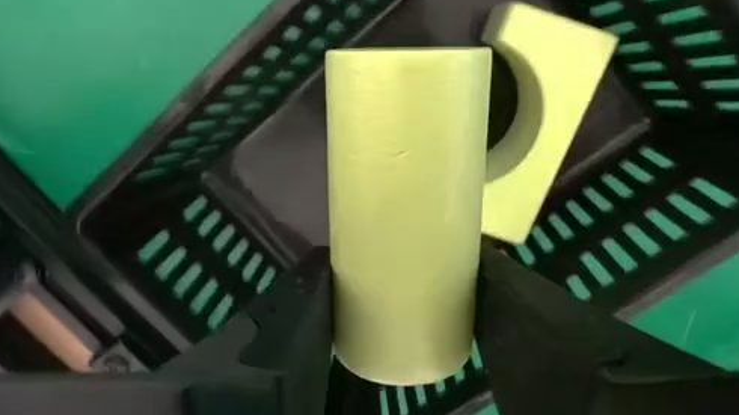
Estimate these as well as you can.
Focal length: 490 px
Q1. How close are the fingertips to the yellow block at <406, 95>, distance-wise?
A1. Distance is 4.6 cm.

